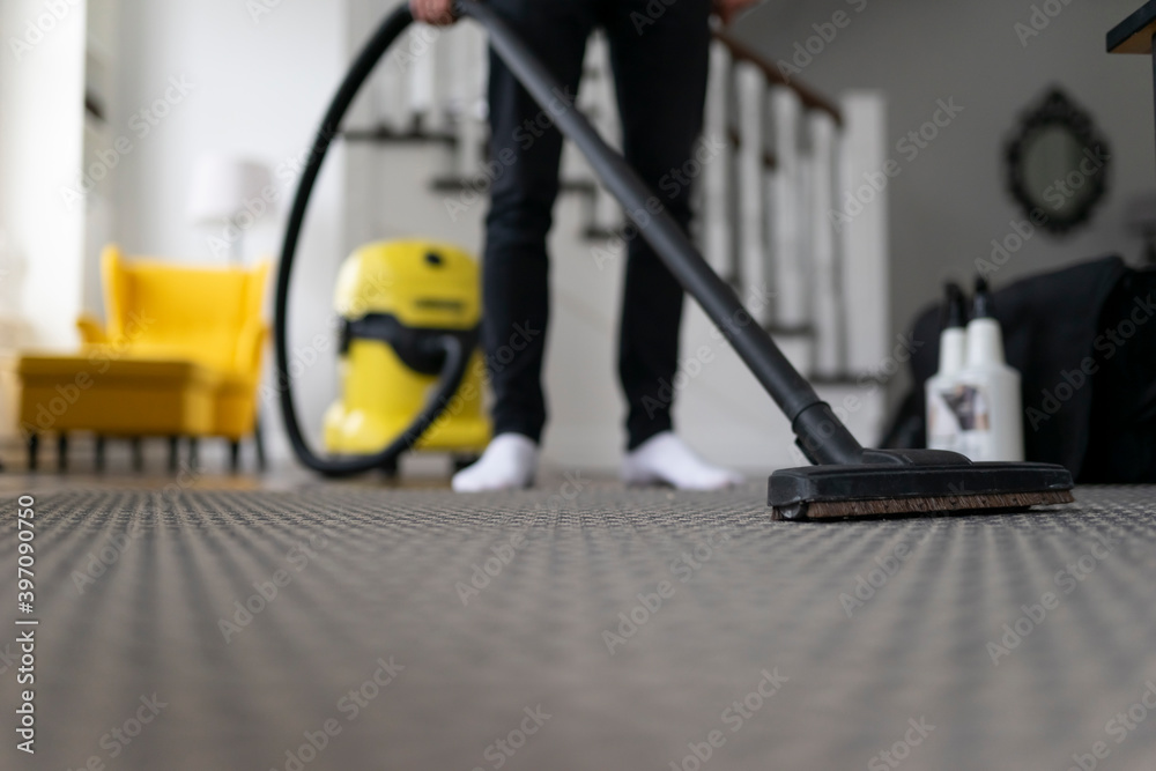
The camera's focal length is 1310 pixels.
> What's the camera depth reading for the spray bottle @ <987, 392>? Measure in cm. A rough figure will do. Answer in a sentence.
The distance from the camera to the spray bottle @ <987, 392> is 194 centimeters.
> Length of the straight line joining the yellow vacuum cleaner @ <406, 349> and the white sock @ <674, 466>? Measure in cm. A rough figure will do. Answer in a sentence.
The segment joining the yellow vacuum cleaner @ <406, 349> and the white sock @ <674, 466> has a length of 131 centimeters.
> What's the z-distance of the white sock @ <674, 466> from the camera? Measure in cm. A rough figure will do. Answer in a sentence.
The depth of the white sock @ <674, 466> is 203 centimeters.
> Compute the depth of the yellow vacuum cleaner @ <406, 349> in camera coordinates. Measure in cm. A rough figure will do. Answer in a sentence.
The range from the camera to the yellow vacuum cleaner @ <406, 349> is 319 centimeters.
